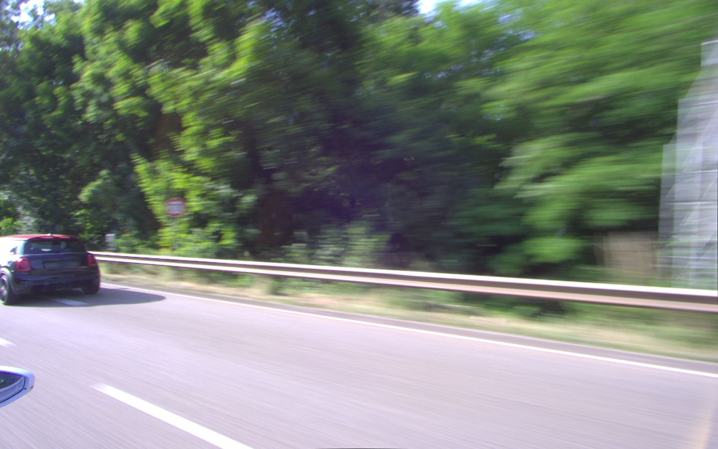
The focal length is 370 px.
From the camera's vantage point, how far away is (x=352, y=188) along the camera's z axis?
13.5 m

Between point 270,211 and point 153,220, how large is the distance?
21.0 ft

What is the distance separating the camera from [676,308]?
5.00m

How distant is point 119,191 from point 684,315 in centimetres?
1997

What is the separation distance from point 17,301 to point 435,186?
1080cm

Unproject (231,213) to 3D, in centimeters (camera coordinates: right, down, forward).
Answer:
(-493, -64, 1413)

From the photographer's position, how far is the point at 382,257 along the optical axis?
12.7 m

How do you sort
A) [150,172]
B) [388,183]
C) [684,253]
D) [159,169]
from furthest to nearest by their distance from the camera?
[150,172]
[159,169]
[388,183]
[684,253]

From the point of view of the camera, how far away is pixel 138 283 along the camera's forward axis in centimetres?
1056

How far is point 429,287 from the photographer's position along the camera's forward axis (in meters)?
6.81

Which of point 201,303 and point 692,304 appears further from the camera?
point 201,303

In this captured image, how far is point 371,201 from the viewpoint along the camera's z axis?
12928 mm

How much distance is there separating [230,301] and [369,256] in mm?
4187

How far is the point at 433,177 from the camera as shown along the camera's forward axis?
1025 cm

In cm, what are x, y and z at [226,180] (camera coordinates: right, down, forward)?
(-510, -186, 1402)

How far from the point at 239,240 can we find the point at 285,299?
716cm

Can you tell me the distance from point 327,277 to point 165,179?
10.2 metres

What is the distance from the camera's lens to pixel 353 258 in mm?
11270

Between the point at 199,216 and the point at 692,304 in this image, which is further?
the point at 199,216

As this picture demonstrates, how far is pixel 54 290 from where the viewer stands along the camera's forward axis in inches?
291

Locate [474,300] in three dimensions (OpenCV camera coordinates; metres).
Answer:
(3.27, 1.89, 10.46)

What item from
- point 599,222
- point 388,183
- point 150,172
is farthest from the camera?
point 150,172

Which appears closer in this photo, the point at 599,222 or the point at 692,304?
the point at 692,304
